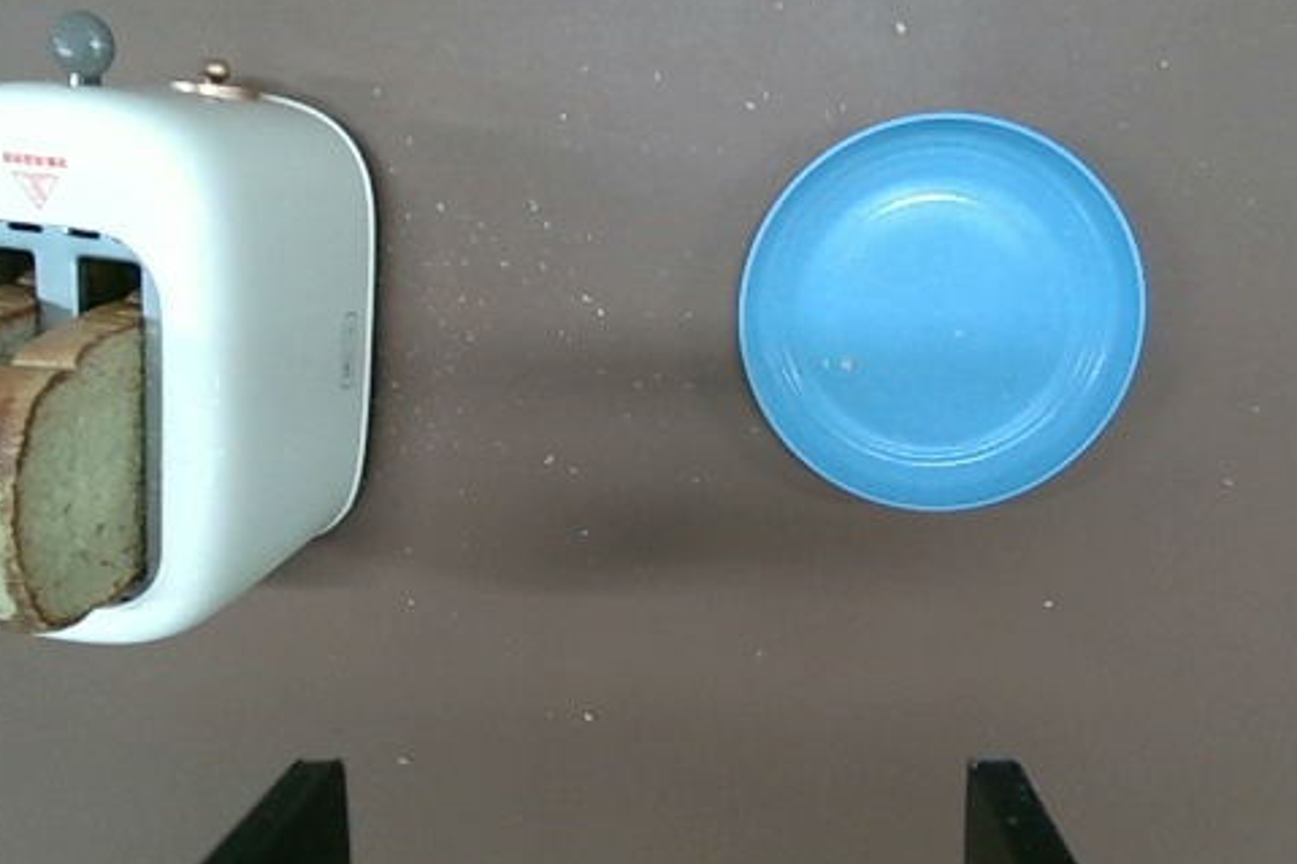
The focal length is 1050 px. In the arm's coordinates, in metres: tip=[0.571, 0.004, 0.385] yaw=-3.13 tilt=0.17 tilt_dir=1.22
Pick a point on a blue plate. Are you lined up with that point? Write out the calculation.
Blue plate: pixel (943, 280)
Spot straight below the gripper: (749, 328)
Gap right in the image ≈ 0.098 m
Gap up in the image ≈ 0.020 m
Image right, in the arm's axes = (cos(yaw), sin(yaw)) = (cos(-3.13), sin(-3.13)) = (-1.000, -0.012)
Image up, in the arm's axes = (-sin(yaw), cos(yaw)) = (0.012, -1.000)
Move = gap right × image right + gap up × image up = 0.098 × (-1.000, -0.012) + 0.020 × (0.012, -1.000) = (-0.098, -0.021) m
Goal = tip + move = (0.571, 0.004) + (-0.098, -0.021) = (0.473, -0.017) m
Distance to move = √((-0.098)² + (-0.021)²) = 0.100 m
Lined up (within 0.02 m)? 0.100 ≥ 0.02, so no
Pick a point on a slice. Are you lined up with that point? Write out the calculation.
Slice: pixel (52, 442)
Spot straight below the gripper: (749, 328)
Gap right in the image ≈ -0.229 m
Gap up in the image ≈ 0.001 m
Image right, in the arm's axes = (cos(yaw), sin(yaw)) = (cos(-3.13), sin(-3.13)) = (-1.000, -0.012)
Image up, in the arm's axes = (-sin(yaw), cos(yaw)) = (0.012, -1.000)
Move = gap right × image right + gap up × image up = -0.229 × (-1.000, -0.012) + 0.001 × (0.012, -1.000) = (0.229, 0.002) m
Goal = tip + move = (0.571, 0.004) + (0.229, 0.002) = (0.800, 0.006) m
Distance to move = √(0.229² + 0.002²) = 0.229 m
Lined up (within 0.02 m)? 0.229 ≥ 0.02, so no
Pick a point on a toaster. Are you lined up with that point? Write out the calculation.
Toaster: pixel (209, 196)
Spot straight below the gripper: (749, 328)
Gap right in the image ≈ -0.197 m
Gap up in the image ≈ 0.078 m
Image right, in the arm's axes = (cos(yaw), sin(yaw)) = (cos(-3.13), sin(-3.13)) = (-1.000, -0.012)
Image up, in the arm's axes = (-sin(yaw), cos(yaw)) = (0.012, -1.000)
Move = gap right × image right + gap up × image up = -0.197 × (-1.000, -0.012) + 0.078 × (0.012, -1.000) = (0.198, -0.076) m
Goal = tip + move = (0.571, 0.004) + (0.198, -0.076) = (0.769, -0.072) m
Distance to move = √(0.198² + (-0.076)²) = 0.212 m
Lined up (within 0.02 m)? 0.212 ≥ 0.02, so no
